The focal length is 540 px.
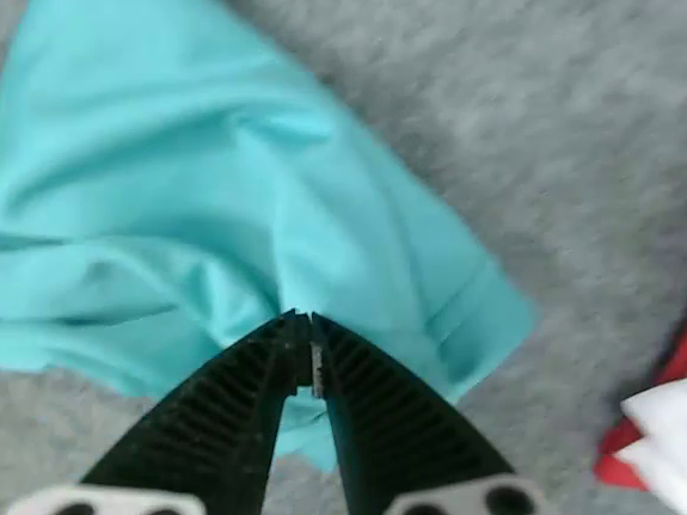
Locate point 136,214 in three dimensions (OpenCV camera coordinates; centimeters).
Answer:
(-6.0, -1.3, 15.9)

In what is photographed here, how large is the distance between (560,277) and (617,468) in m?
0.086

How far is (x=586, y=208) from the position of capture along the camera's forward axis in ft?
0.584

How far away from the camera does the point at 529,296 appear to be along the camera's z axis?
194mm

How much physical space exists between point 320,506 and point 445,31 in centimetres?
20.3

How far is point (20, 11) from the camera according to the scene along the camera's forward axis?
0.158 m

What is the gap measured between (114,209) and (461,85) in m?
0.109

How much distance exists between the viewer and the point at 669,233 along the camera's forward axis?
0.181 meters

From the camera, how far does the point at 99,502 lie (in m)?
0.075

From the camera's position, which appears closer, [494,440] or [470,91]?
[470,91]

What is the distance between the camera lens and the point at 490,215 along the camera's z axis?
181 mm

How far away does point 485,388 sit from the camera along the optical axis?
0.702 ft

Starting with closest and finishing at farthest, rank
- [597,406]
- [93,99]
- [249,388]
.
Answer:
[249,388] < [93,99] < [597,406]

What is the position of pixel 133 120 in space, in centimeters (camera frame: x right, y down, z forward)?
(-5.6, -3.7, 14.5)

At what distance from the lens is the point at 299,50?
160 millimetres

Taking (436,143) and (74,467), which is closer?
(436,143)

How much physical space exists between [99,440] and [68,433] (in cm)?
1.3
